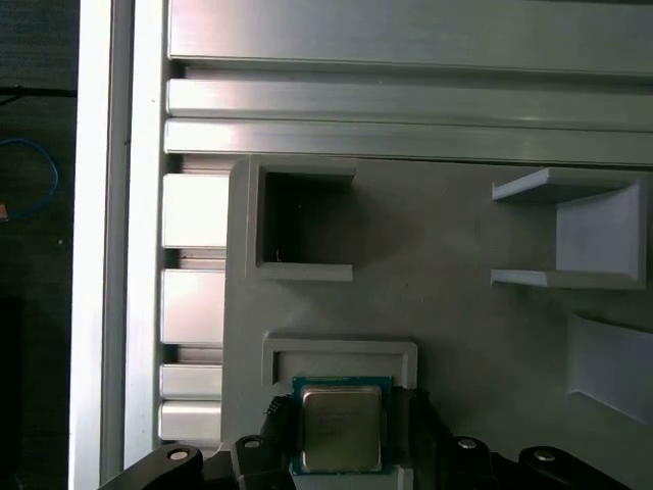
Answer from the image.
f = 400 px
The distance from the camera to the point at x=449, y=194 is 167 millimeters.
The point at x=475, y=45 and the point at x=197, y=101 sit about 122 millimeters from each other.
The real-world distance between the point at x=449, y=194 and the point at x=121, y=134 is approximately 142 millimeters.
The photo places the point at x=475, y=45 at a depth of 173 millimeters.
The camera is separated from the point at x=363, y=377 by 157 millimeters.
